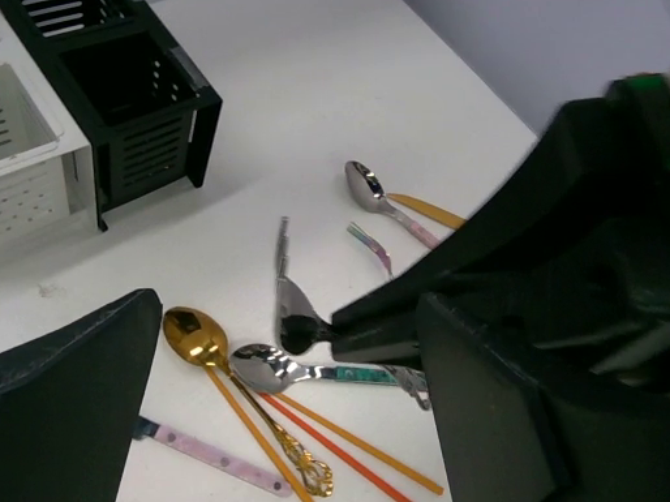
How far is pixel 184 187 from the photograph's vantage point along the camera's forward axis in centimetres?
49.4

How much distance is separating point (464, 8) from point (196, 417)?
2.193 ft

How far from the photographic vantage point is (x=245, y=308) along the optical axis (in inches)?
18.16

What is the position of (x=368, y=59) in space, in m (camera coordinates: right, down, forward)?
(0.043, -0.252, 0.667)

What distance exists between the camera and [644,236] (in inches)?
4.20

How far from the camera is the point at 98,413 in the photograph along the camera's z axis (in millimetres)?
107

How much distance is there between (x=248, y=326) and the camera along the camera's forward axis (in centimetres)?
45.4

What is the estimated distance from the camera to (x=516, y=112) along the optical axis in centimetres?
77.2

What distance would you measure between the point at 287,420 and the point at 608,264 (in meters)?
0.365

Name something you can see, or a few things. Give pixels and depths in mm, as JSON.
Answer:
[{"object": "pink-handled knife", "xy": [222, 458], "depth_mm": 396}, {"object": "teal-handled spoon", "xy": [274, 368], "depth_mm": 427}, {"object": "gold spoon", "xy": [196, 334], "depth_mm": 423}]

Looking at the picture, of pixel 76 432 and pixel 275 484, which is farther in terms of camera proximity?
pixel 275 484

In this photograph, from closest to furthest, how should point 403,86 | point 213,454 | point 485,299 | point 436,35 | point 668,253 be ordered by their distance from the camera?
point 668,253 → point 485,299 → point 213,454 → point 403,86 → point 436,35

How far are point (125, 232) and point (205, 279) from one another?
8.4 centimetres

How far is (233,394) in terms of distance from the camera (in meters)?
0.425

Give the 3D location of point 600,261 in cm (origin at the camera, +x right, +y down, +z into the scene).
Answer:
(5.6, 0.2, 11.1)

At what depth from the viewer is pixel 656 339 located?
0.340 feet

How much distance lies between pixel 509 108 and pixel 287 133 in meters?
0.341
